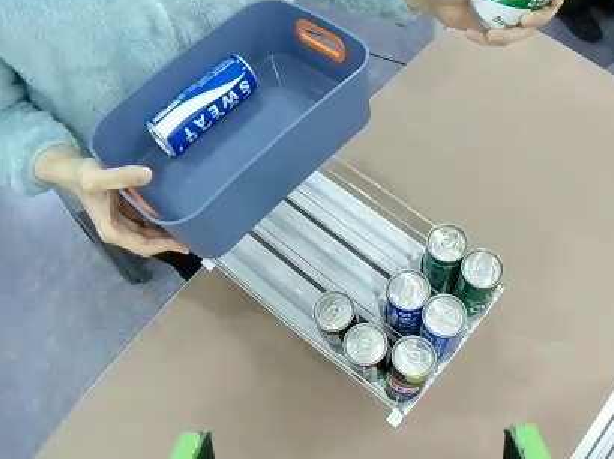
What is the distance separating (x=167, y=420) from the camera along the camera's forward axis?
72.2 centimetres

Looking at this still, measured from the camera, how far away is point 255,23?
0.653 meters

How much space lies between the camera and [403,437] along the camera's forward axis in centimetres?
66.9

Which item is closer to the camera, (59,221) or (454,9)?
(454,9)

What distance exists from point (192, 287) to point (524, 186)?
0.541m

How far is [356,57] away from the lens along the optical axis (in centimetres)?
59.2

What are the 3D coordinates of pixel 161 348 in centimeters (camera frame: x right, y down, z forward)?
(-21.9, 17.4, 77.3)

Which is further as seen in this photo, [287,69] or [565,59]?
[565,59]

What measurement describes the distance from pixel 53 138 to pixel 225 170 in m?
0.216

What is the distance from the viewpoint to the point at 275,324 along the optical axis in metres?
0.765

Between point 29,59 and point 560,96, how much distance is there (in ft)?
2.774

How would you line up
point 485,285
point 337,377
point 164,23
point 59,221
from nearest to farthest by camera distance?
point 485,285, point 164,23, point 337,377, point 59,221

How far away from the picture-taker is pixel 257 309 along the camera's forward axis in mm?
778

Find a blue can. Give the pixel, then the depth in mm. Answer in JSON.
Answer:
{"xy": [201, 105], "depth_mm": 606}

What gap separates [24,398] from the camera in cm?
168.0

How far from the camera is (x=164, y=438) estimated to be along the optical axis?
0.711 meters

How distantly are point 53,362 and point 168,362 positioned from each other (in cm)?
122.6

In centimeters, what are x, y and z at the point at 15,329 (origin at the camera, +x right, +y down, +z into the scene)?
(-110.4, 35.1, 180.9)
